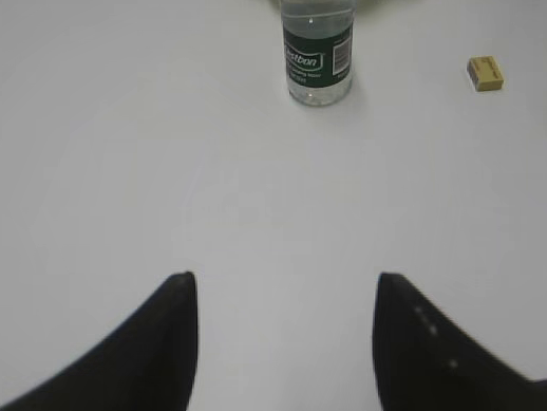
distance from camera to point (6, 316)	14.5 inches
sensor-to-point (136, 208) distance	16.2 inches
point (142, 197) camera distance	16.4 inches
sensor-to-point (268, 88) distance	18.8 inches
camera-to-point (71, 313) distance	14.4 inches
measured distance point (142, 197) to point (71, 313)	4.0 inches
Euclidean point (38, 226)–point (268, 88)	9.0 inches
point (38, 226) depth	16.1 inches
